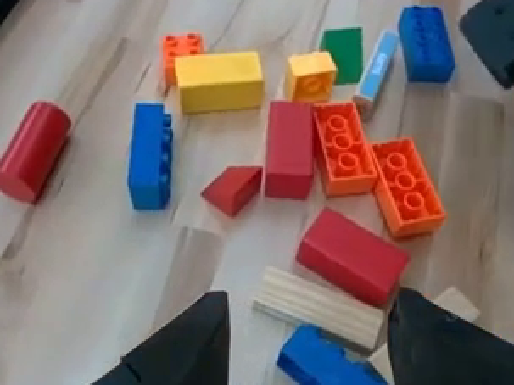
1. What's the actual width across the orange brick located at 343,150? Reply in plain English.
Something like 3.6 cm.
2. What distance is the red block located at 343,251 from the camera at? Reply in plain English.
Roughly 33.0 cm.
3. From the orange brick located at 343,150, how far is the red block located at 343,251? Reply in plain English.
8.1 cm or so.
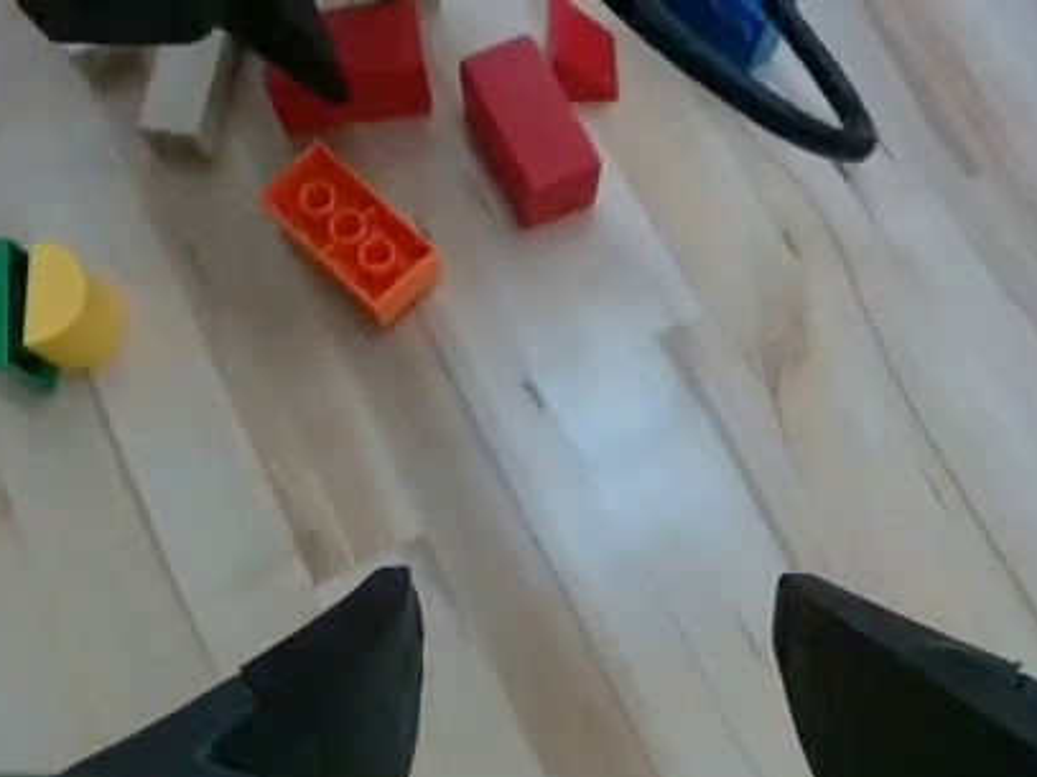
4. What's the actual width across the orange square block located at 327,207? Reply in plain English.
Something like 3.4 cm.
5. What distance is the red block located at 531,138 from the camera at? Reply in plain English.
Roughly 30.3 cm.
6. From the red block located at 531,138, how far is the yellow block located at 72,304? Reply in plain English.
17.3 cm or so.
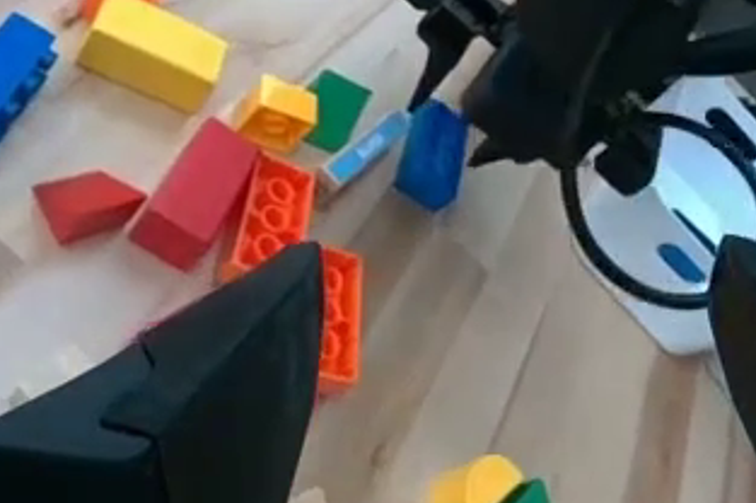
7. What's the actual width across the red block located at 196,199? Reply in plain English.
Something like 3.1 cm.
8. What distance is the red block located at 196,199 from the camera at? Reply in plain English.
Roughly 33.9 cm.
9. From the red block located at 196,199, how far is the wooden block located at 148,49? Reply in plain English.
7.9 cm or so.
